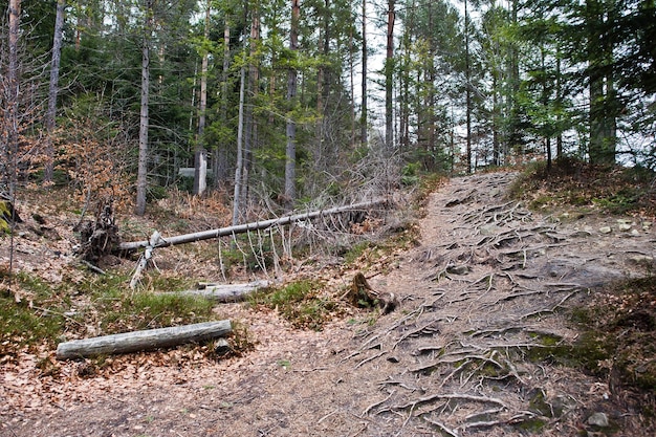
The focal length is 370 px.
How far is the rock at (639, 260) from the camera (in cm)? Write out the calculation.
Edges: (628, 259), (655, 259)
True size: about 38.1 cm
Size in pixels = 655 - 628 = 27 px
Distance = focal length * true size / size in pixels = 370 * 38.1 / 27 = 522.1 cm
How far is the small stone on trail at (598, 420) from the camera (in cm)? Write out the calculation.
Edges: (587, 420), (608, 420)
True size: about 16.8 cm
Size in pixels = 608 - 587 = 21 px
Distance = focal length * true size / size in pixels = 370 * 16.8 / 21 = 296.0 cm
